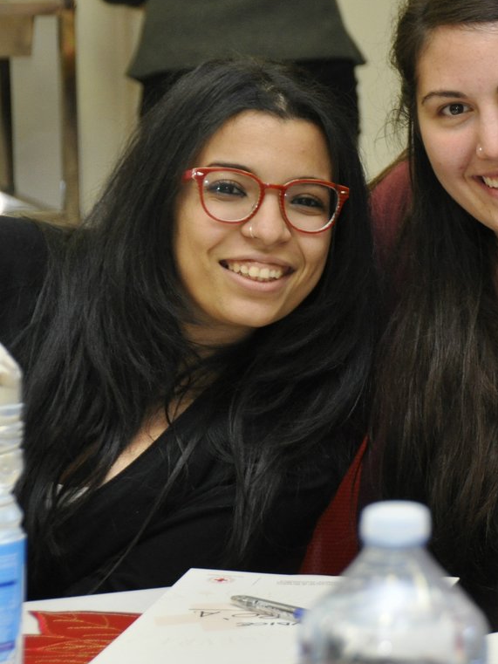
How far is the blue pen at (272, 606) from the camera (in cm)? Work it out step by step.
Opposite edges: (230, 599), (304, 615)
True size across the line of sight ≈ 5.8 cm
Apparent size = √((304 − 230)² + (615 − 599)²) = 76 px
Focal length ≈ 3630 px
Depth = focal length × true size / apparent size = 3630 × 5.8 / 76 = 277.0 cm
